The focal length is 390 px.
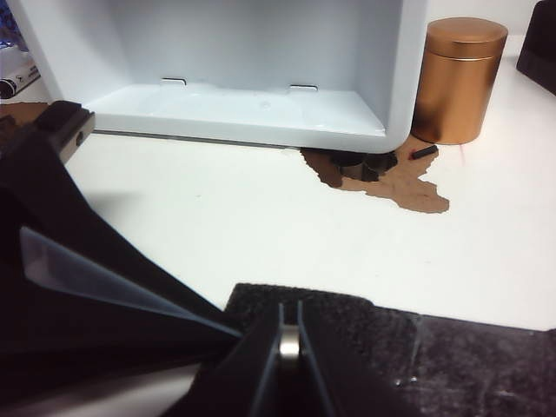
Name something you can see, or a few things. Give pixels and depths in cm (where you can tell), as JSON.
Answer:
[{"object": "black sponge", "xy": [347, 317]}, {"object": "copper tin", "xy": [458, 78], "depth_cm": 22.3}, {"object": "USB flash drive", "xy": [288, 343], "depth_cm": 9.1}]

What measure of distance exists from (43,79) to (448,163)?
271mm

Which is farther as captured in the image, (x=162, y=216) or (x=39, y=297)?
(x=162, y=216)

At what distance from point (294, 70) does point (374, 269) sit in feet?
0.509

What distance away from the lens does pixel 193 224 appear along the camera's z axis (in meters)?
0.213

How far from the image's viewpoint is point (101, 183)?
0.814ft

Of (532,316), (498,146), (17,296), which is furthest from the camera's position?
(498,146)

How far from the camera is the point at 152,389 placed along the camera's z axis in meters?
0.146

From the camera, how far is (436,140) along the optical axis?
25.0cm

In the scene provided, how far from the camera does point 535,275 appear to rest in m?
0.173

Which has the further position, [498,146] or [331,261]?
[498,146]

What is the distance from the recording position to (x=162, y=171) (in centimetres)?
25.3

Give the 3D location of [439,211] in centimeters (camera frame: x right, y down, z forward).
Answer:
(8.2, 0.2, 20.7)

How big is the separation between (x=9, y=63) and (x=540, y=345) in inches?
20.99

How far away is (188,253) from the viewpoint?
0.646 feet

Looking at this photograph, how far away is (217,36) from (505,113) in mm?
205

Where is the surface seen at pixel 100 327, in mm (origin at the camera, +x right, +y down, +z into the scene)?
(-43, 29, 94)

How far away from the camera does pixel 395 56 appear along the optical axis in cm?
20.1
